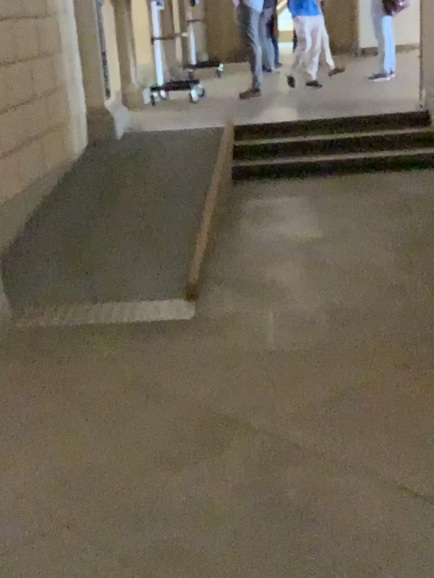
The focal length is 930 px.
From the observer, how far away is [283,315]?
4490 mm

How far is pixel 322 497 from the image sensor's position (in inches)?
112

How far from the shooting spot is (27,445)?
3.34 metres

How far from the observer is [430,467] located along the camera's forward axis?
117 inches

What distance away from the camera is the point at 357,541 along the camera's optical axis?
2.60 metres

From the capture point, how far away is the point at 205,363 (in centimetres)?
400

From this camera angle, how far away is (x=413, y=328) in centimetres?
419

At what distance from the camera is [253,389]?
12.1 feet

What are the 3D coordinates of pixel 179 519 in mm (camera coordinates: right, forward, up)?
(-113, 2787, -692)

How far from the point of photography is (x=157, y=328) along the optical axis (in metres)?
4.46
